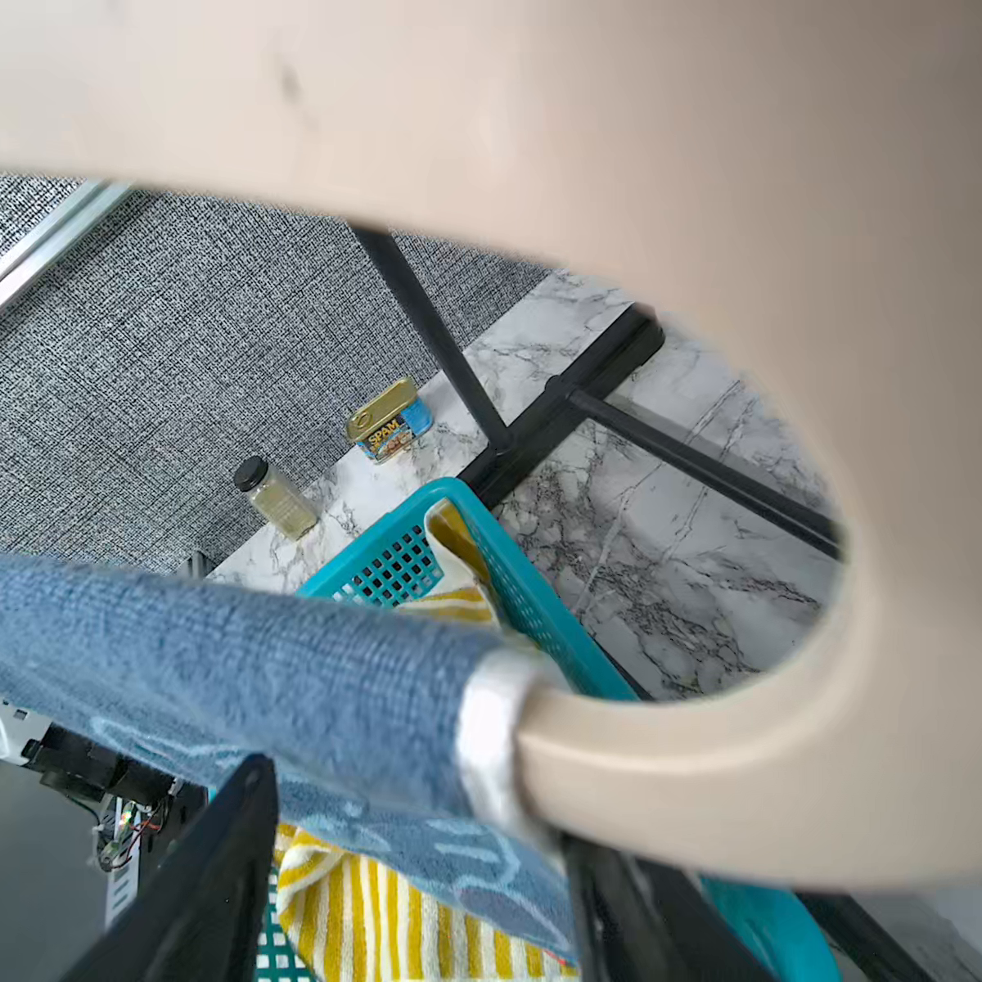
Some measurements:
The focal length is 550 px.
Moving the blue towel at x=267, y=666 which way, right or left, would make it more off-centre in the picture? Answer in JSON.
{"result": "left"}
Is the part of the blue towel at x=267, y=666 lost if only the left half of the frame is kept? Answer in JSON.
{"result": "no"}
